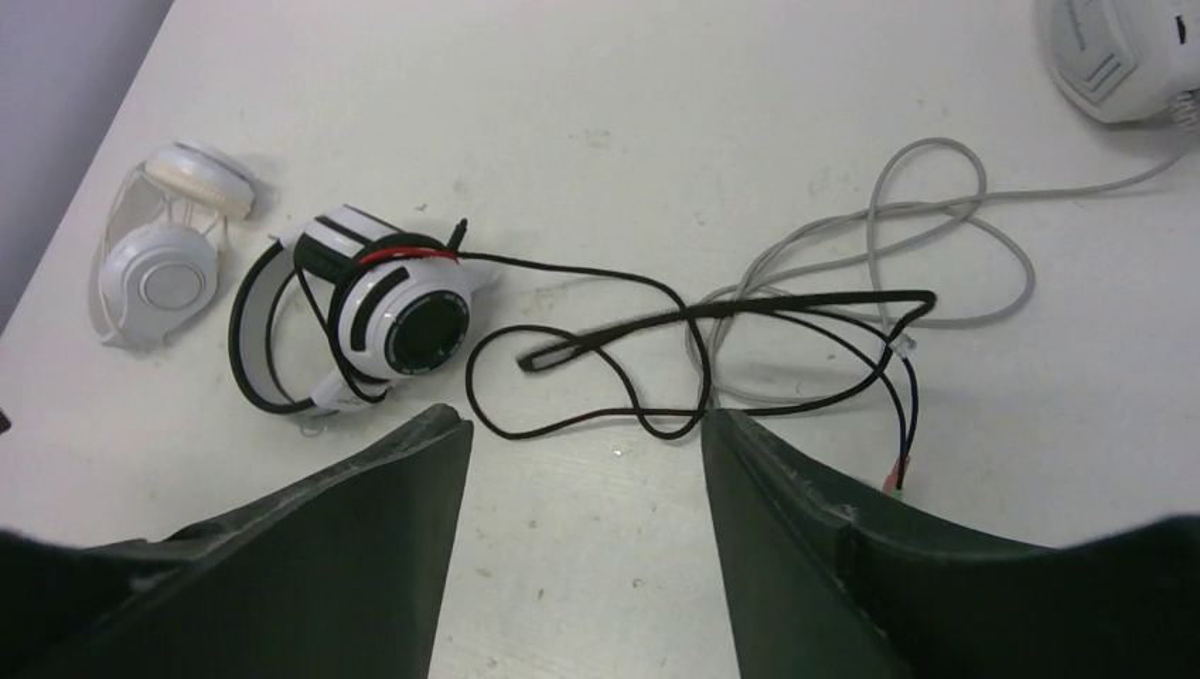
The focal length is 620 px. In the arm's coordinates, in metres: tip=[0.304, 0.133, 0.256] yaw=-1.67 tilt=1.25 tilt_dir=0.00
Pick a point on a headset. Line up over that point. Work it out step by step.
Headset: at (394, 318)
Spot straight below the gripper: (710, 507)
Gap right in the picture ≈ -0.180 m
Gap up in the picture ≈ 0.112 m
Picture right, in the arm's axes = (cos(yaw), sin(yaw)) = (cos(-1.67), sin(-1.67)) = (-0.099, -0.995)
Picture up, in the arm's axes = (-sin(yaw), cos(yaw)) = (0.995, -0.099)
Move = gap right × picture right + gap up × picture up = -0.180 × (-0.099, -0.995) + 0.112 × (0.995, -0.099) = (0.129, 0.168) m
New position = tip + move = (0.304, 0.133) + (0.129, 0.168) = (0.433, 0.301) m
Length of the move = √(0.129² + 0.168²) = 0.212 m
Lined up before the move (within 0.02 m)? 0.212 ≥ 0.02, so no
